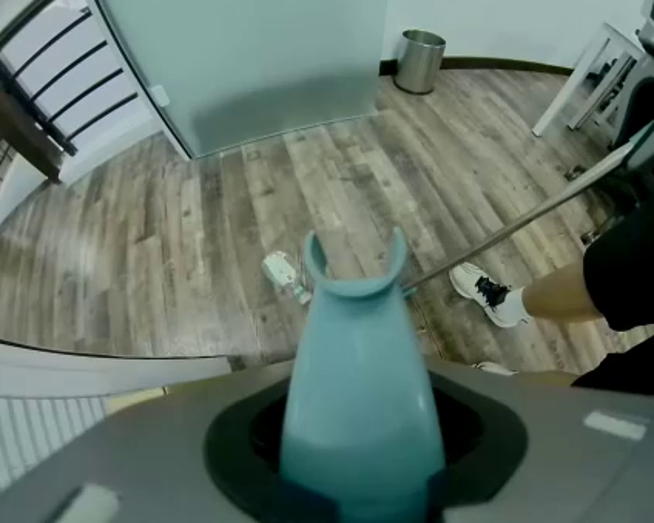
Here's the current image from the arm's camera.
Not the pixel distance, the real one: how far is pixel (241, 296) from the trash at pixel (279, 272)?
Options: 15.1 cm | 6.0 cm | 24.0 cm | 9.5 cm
15.1 cm
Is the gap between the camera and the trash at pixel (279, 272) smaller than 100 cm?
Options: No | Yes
Yes
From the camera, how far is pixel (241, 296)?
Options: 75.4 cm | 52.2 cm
75.4 cm
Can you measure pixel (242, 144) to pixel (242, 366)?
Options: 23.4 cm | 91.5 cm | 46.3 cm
91.5 cm
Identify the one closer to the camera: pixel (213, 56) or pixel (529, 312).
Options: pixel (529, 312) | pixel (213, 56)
pixel (529, 312)
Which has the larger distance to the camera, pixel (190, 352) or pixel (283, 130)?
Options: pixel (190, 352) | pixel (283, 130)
pixel (283, 130)
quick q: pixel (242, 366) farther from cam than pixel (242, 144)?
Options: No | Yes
No
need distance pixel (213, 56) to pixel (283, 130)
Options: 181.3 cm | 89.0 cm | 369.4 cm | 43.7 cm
43.7 cm
